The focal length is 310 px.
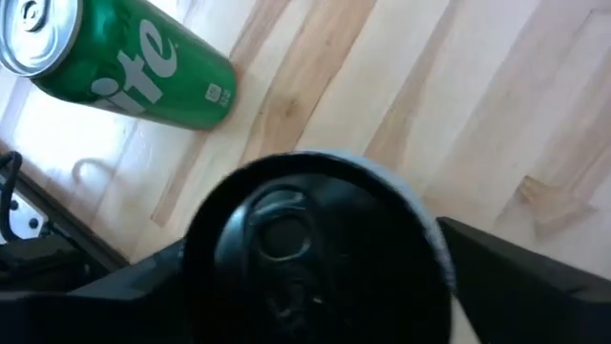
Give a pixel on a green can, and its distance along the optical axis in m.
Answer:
(134, 66), 0.148 m

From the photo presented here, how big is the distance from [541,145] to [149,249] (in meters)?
0.300

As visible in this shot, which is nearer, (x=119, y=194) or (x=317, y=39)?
(x=317, y=39)

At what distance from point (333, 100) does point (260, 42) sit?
75 millimetres

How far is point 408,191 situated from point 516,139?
71 mm

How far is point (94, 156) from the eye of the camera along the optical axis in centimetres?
28.3

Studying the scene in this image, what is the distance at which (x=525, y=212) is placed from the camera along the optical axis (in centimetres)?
18.4

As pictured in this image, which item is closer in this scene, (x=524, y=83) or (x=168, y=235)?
(x=524, y=83)

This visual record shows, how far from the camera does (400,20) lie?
0.205 meters

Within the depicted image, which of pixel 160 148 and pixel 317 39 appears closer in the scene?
pixel 317 39

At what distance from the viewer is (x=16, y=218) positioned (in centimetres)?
27.1

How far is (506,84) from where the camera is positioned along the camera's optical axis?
18.7 cm

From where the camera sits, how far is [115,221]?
27.6 centimetres

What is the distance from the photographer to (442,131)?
198 mm

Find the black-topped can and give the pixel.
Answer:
(315, 250)

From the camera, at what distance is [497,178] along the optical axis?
188 mm

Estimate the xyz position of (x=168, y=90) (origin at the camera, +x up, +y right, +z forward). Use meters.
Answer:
(0.047, -0.079, 0.173)

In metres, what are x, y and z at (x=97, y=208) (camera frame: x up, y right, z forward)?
(-0.031, -0.194, 0.282)

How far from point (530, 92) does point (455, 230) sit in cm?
14.4
